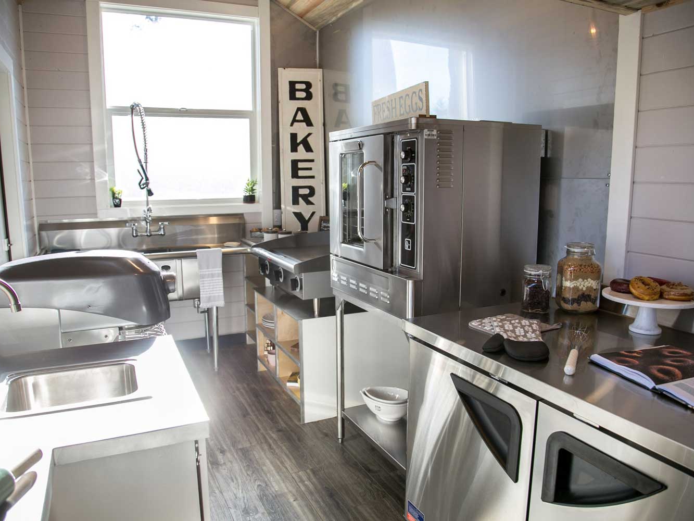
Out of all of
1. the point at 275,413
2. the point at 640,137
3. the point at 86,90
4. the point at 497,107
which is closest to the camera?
the point at 640,137

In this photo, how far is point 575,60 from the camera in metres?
2.16

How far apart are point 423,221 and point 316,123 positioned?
273 centimetres

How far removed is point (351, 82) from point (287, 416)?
2420mm

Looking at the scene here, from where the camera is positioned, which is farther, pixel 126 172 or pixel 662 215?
pixel 126 172

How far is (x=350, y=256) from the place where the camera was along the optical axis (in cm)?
257

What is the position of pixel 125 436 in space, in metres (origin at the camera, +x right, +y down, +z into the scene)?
(-0.46, 0.36, 1.14)

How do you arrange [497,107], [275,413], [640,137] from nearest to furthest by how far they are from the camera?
[640,137]
[497,107]
[275,413]

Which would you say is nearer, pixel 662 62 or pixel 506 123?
pixel 662 62

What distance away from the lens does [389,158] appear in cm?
223

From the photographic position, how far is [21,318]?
1.62 m

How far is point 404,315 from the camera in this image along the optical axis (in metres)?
2.12

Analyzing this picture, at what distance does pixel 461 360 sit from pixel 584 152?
1.06m

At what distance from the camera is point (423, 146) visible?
202 centimetres

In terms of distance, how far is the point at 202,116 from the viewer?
14.8ft

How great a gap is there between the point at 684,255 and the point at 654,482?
99 cm

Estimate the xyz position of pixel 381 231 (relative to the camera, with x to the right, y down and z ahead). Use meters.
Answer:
(0.14, -0.12, 2.27)

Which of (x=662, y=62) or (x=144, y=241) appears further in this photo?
(x=144, y=241)

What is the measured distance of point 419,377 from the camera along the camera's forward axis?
190 cm

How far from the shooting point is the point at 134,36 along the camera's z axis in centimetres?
424

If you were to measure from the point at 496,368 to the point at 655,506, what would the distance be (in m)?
0.51

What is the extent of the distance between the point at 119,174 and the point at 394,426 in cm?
297

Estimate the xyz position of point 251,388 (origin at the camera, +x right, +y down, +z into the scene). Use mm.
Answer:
(-632, 852, 3641)
